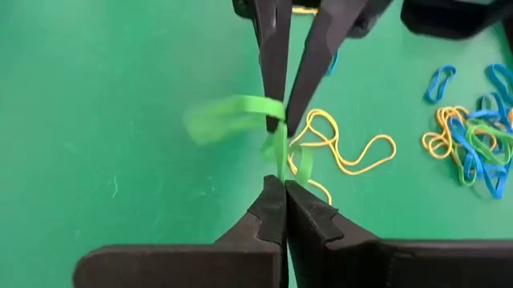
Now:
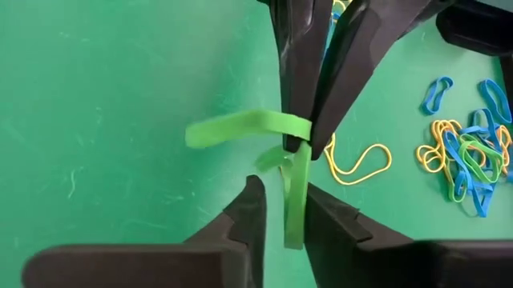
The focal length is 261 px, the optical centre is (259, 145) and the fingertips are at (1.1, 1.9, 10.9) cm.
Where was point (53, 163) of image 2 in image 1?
[99, 170]
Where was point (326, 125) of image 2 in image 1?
[297, 105]
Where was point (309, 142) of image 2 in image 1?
[285, 122]
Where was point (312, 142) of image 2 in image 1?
[287, 121]
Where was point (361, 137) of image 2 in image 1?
[365, 129]
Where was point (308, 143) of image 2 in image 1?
[284, 122]
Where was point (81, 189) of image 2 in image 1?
[123, 190]
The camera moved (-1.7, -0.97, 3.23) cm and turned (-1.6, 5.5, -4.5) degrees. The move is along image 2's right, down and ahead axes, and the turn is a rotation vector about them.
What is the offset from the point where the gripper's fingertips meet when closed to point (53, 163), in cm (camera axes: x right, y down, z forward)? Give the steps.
In image 1: (99, 170)
Lens distortion: small
With the camera's turn undone = (99, 170) rotated by (1.6, -5.5, 4.5) degrees = (61, 150)
Disparity in y = 150 - 163 = -13 px
Pixels from centre = 150 - 145 = 5 px
Depth = (focal length × move down - pixels from centre × move ahead) / disparity = (261 × (-0.97) - 5 × 3.23) / (-13) = (-253.17 - 16.15) / (-13) = -269.32 / (-13) = 20.7 cm
Right of the camera ≈ -16.6 cm
Down from the camera ≈ 1.5 cm
Offset = (right, down, depth) - fingertips = (-16.6, 1.5, 20.7) - (1.1, 1.9, 10.9) = (-17.7, -0.4, 9.8) cm
Is that point where the fingertips would close? no
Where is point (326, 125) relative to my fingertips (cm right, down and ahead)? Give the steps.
In image 1: (297, 105)
Lens distortion: small
With the camera's turn undone = (297, 105) rotated by (1.6, -5.5, 4.5) degrees = (275, 100)
Disparity in x = 275 - 326 = -51 px
Pixels from centre = 275 - 259 = 16 px
Depth = (focal length × move right - pixels from centre × move ahead) / disparity = (261 × (-1.7) - 16 × 3.23) / (-51) = (-443.7 - 51.68) / (-51) = -495.38 / (-51) = 9.7 cm
Right of the camera = (x - centre x) × depth / focal length = (326 - 259) × 9.7 / 261 = 2.5 cm
Down from the camera = (y - centre y) × depth / focal length = (125 - 145) × 9.7 / 261 = -0.7 cm
Offset = (right, down, depth) - fingertips = (2.5, -0.7, 9.7) - (1.1, 1.9, 10.9) = (1.4, -2.6, -1.2) cm
Is that point where the fingertips would close? no
